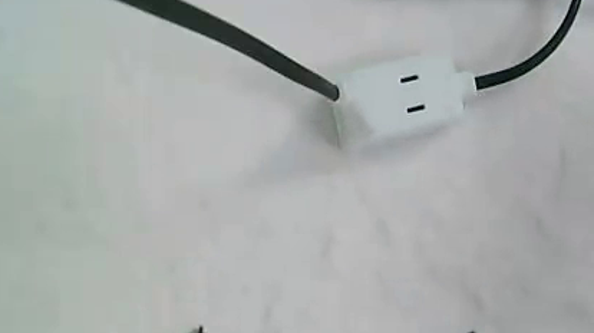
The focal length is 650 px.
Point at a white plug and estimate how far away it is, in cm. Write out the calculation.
Pixel: (398, 98)
Opposite edges: (335, 113), (472, 81)
Apparent size = √((472 − 335)² + (113 − 81)²) = 141 px
Real size ≈ 5.7 cm
Distance = focal length × real size ÷ apparent size = 650 × 5.7 ÷ 141 = 26.3 cm
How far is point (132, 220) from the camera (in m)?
0.28
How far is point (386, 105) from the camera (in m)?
0.27
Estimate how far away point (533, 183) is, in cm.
26.6
